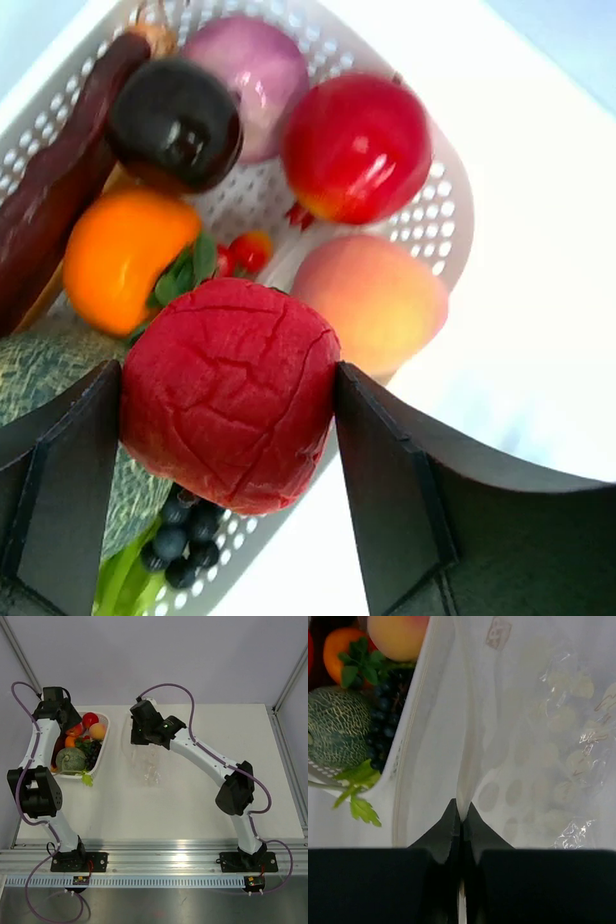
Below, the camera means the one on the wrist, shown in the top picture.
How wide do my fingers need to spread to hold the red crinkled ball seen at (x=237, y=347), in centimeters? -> 5.8cm
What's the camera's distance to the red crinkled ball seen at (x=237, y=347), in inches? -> 5.1in
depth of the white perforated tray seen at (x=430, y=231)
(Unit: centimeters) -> 31.2cm
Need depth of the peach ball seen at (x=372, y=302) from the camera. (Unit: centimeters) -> 23.9cm
